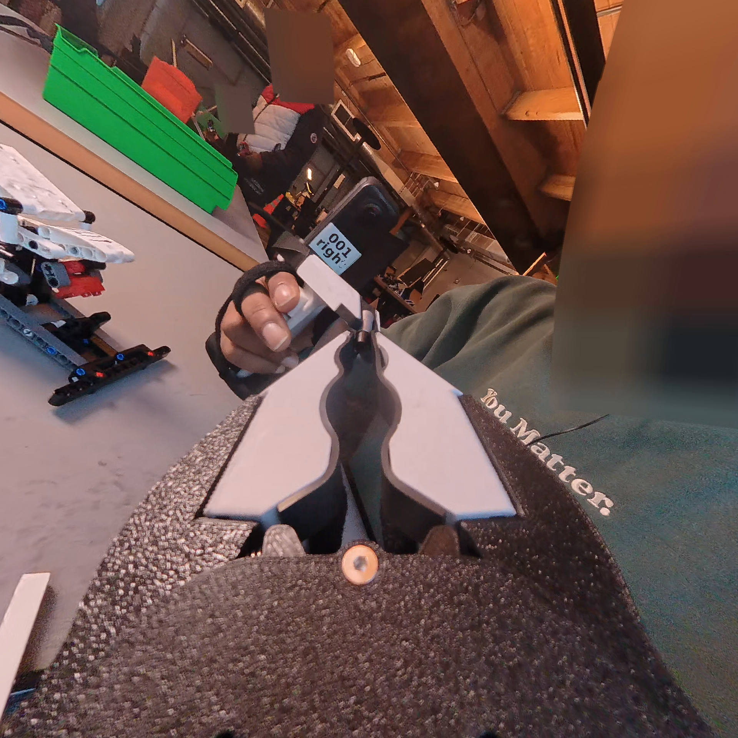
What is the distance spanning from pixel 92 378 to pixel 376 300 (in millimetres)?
3648

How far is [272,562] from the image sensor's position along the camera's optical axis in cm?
5.2

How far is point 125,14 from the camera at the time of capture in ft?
12.390

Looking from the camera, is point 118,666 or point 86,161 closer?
point 118,666

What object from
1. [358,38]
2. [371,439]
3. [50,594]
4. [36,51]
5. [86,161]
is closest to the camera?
[50,594]

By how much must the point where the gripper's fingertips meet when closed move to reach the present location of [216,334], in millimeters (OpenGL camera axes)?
(-132, 16, -115)

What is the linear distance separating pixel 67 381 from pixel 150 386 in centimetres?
4.9

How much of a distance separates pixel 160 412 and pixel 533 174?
5.210m

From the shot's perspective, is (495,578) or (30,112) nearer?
(495,578)

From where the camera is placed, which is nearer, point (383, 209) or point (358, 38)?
point (383, 209)

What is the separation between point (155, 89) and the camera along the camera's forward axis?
2.210m

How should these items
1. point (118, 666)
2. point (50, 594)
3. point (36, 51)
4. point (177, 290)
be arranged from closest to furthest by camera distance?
point (118, 666) < point (50, 594) < point (177, 290) < point (36, 51)

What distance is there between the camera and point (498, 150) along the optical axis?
3.810 meters

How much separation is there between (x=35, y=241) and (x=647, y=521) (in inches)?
16.79

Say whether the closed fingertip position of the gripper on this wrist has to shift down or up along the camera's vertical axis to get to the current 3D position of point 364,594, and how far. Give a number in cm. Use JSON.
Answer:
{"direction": "down", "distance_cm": 5.1}

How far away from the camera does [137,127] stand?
1.760 feet

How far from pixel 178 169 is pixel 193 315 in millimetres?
412

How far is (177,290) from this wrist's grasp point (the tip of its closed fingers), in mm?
352

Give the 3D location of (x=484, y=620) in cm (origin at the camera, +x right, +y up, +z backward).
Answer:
(1.7, -3.7, -4.6)

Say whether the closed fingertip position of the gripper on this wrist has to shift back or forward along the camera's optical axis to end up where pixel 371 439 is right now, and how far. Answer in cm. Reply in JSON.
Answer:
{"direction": "forward", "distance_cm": 17.7}

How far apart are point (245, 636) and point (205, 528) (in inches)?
0.93

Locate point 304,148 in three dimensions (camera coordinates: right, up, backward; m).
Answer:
(-0.426, 1.447, -2.036)

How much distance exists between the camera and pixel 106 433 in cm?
19.4

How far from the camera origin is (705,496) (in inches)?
8.18

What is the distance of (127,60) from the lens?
11.918 feet

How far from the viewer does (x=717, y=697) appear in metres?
0.160

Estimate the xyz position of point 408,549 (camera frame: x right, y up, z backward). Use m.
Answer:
(0.032, -0.145, -0.249)
